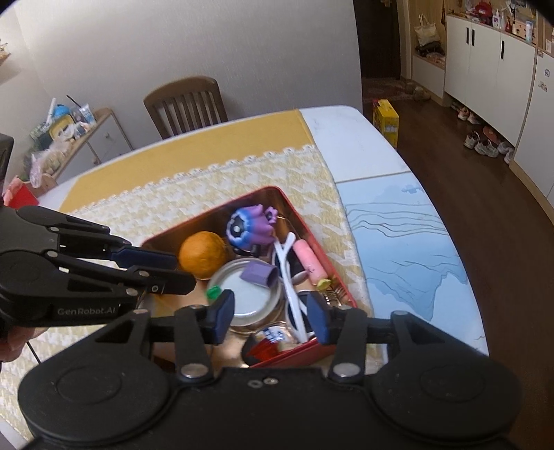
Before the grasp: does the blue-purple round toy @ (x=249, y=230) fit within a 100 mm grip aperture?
yes
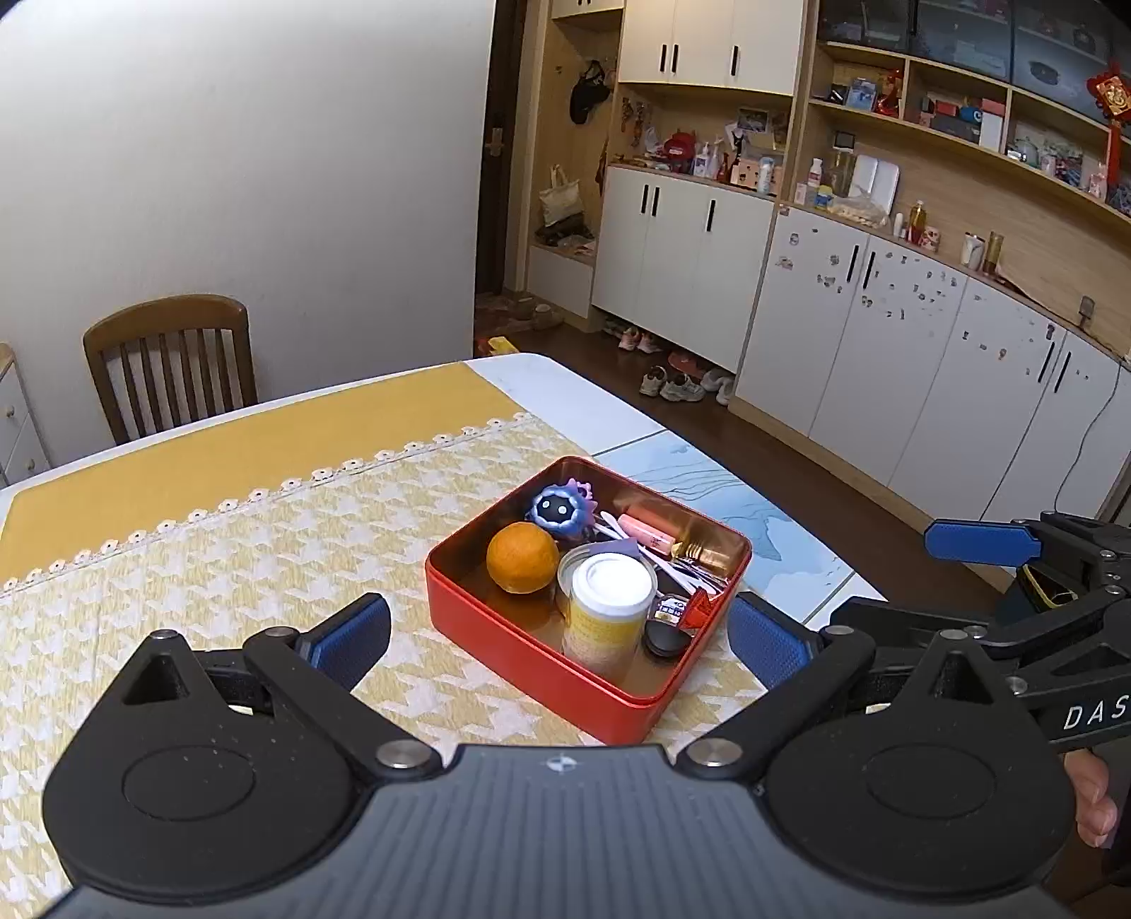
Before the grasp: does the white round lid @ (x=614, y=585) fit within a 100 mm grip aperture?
yes
